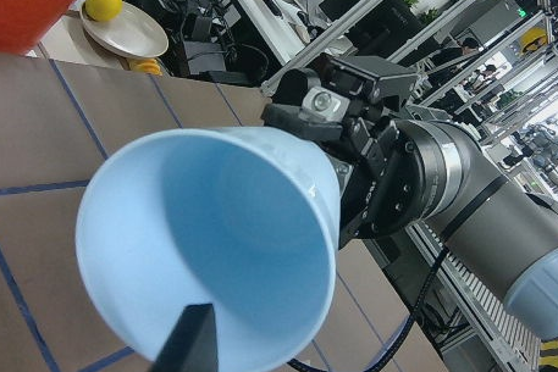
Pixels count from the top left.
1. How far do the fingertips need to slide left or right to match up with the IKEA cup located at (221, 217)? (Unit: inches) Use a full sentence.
The horizontal offset in the image from the tool tip to the IKEA cup located at (221, 217) is 2.4 inches to the left.
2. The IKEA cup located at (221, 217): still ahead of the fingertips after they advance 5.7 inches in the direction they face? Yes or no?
no
